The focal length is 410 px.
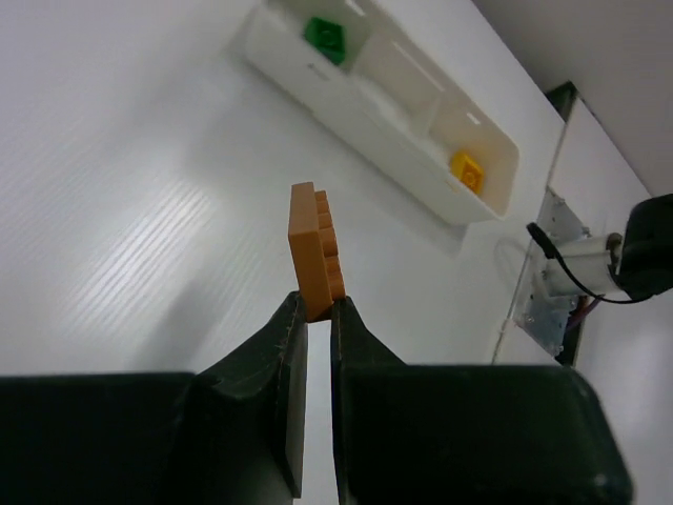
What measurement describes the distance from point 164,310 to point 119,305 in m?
0.027

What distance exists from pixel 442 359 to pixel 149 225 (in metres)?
0.280

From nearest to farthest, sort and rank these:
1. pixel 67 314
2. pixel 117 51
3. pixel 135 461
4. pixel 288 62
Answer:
pixel 135 461 → pixel 67 314 → pixel 117 51 → pixel 288 62

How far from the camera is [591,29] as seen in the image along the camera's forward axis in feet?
1.809

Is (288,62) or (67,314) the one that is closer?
(67,314)

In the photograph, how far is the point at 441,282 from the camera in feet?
1.339

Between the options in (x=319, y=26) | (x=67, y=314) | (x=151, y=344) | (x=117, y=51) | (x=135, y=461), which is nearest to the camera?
(x=135, y=461)

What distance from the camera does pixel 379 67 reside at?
1.289 ft

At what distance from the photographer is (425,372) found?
1.35 inches

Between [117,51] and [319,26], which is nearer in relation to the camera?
[117,51]

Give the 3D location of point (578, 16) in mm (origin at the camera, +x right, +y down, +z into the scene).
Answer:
(319, -316, 545)

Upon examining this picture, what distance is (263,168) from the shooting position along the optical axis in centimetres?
32.8

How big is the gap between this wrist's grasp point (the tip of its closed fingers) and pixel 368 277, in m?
0.216

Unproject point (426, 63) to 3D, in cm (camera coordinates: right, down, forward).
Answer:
(7.9, -17.4, 37.6)

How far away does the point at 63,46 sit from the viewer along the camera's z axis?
0.873ft

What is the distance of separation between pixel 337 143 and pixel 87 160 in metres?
0.197

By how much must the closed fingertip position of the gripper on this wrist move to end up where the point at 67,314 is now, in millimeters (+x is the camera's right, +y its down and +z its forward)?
(-154, 18, 92)

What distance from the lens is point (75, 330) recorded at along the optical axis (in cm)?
24.1

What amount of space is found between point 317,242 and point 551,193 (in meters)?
0.514

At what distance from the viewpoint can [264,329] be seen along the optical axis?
10.6 cm

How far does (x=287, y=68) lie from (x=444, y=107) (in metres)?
0.168

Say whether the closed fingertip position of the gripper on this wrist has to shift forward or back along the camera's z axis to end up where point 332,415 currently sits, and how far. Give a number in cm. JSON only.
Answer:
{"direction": "back", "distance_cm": 10.4}

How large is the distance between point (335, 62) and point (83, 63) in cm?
19.6

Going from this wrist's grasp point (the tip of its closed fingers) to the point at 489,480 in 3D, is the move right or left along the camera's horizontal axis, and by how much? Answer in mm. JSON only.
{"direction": "right", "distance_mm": 17}

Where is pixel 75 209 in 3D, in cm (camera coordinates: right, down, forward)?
(-16.4, -2.7, 25.3)

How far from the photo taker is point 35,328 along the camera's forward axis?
0.231m

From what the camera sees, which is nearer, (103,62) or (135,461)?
(135,461)
